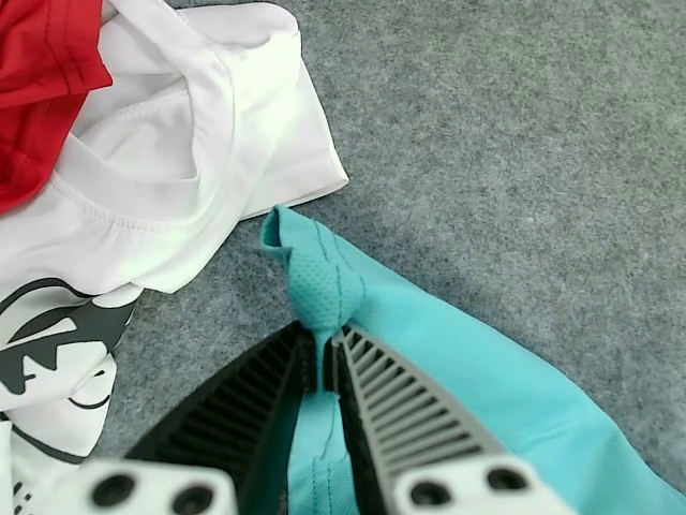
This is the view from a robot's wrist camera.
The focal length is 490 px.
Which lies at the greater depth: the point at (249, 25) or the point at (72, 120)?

the point at (249, 25)

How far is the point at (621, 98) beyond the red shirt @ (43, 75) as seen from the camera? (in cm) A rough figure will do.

8 centimetres

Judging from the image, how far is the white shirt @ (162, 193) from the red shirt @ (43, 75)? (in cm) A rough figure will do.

6 centimetres

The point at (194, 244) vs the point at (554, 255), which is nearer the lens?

the point at (194, 244)

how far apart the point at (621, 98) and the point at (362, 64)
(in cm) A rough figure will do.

14 centimetres

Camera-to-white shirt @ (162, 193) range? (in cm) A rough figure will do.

19 centimetres

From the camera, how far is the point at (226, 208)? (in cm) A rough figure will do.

21 centimetres

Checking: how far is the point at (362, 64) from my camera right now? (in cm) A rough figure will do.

24 centimetres

